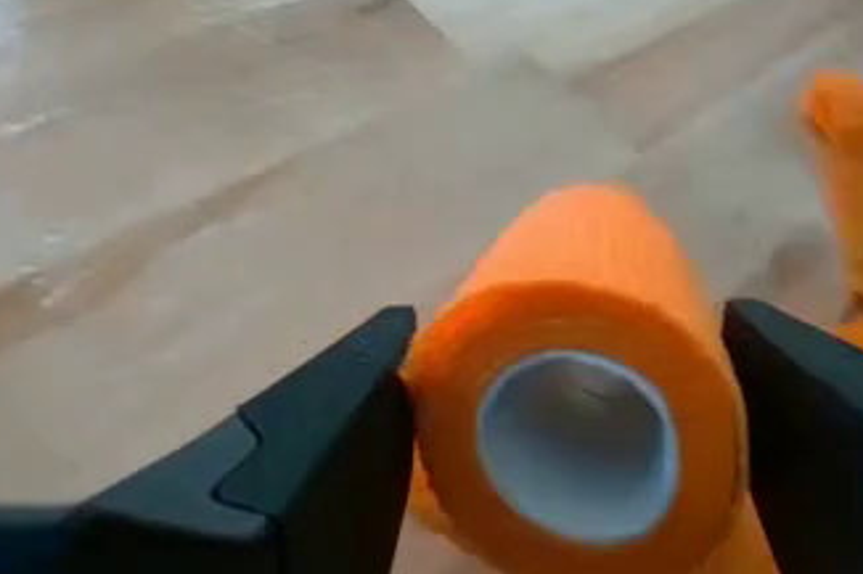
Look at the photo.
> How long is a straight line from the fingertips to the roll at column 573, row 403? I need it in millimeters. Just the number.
18
